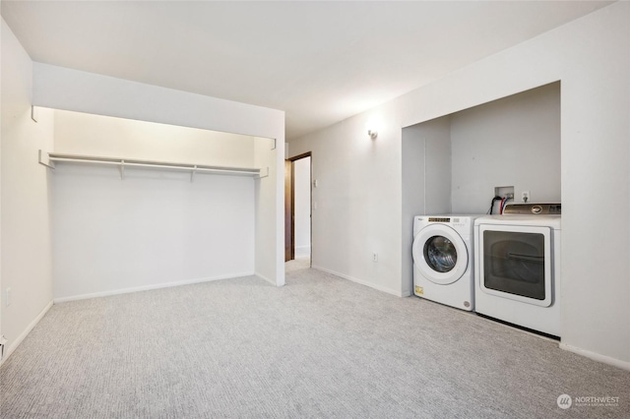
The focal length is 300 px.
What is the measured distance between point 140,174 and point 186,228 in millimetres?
863

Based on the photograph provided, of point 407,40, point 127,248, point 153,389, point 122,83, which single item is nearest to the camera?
point 153,389

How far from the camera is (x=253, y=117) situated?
3.65 m

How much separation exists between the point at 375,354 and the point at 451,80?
2.48 metres

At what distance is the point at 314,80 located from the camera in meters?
2.90

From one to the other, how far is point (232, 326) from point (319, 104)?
2.59m

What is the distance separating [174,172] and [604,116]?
4177mm

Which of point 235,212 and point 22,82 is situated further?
point 235,212

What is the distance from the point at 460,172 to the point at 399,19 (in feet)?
7.32

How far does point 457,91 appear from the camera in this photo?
2.74 metres

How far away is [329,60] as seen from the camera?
2.52 m

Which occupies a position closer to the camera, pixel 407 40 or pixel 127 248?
pixel 407 40

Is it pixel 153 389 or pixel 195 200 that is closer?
pixel 153 389

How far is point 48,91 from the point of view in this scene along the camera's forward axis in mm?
2584

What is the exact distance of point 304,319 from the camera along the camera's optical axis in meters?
2.70

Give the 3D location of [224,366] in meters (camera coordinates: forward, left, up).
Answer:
(1.91, 0.58, -1.01)

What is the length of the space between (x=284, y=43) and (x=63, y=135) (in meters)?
2.67

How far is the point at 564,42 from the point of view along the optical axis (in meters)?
2.08

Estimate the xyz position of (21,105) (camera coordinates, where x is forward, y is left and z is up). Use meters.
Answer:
(2.29, 2.26, 0.80)

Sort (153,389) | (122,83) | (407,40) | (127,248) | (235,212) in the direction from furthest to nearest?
(235,212), (127,248), (122,83), (407,40), (153,389)

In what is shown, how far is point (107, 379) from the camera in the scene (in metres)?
1.76

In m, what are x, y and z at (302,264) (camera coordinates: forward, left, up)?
(5.29, 0.22, -0.97)

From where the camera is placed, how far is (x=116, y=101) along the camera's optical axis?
2.84 m
